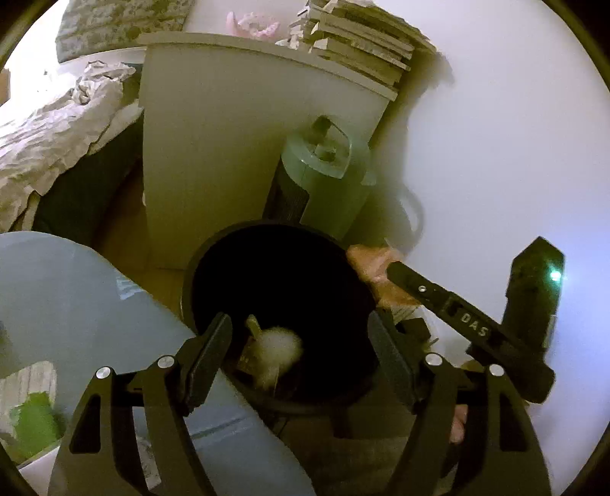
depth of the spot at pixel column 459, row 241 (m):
0.35
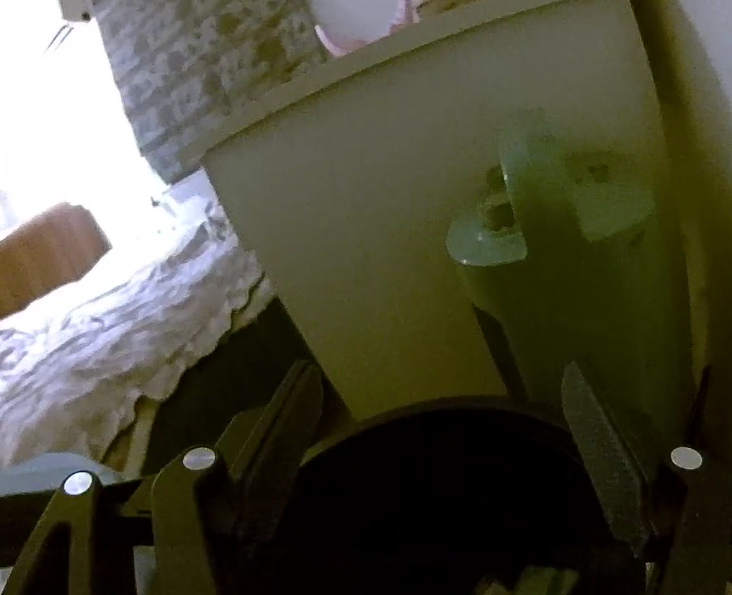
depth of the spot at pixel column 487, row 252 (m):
0.30
